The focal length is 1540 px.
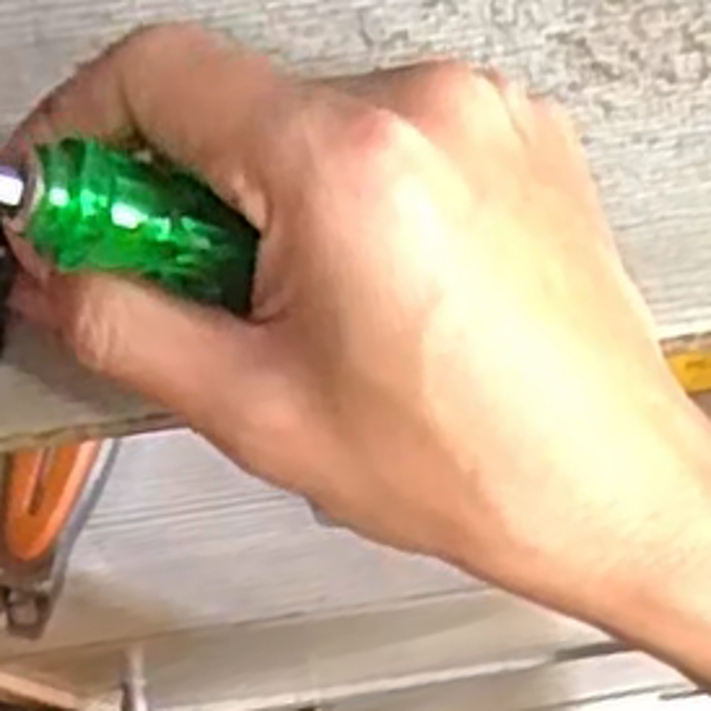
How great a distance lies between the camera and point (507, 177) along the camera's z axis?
0.28 m

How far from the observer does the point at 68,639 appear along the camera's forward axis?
1.992 feet

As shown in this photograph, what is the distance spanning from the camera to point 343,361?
0.27 meters

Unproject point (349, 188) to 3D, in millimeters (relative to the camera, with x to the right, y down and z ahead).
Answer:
(-1, -27, 259)

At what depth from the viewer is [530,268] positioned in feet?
0.89

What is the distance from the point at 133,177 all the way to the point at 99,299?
0.088 ft

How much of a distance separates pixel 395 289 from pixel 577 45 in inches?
4.53

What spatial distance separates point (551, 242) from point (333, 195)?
0.146 ft

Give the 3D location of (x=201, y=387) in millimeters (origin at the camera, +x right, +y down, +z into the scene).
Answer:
(-28, 6, 287)

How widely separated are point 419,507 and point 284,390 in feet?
0.10

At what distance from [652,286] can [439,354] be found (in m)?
0.08

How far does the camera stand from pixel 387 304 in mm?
265

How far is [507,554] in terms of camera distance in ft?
0.91

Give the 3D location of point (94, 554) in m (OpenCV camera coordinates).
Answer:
(-0.102, 0.078, 0.613)

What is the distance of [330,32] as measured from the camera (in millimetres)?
360

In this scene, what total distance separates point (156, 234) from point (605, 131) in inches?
4.58

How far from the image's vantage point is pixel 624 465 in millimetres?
278

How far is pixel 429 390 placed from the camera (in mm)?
268
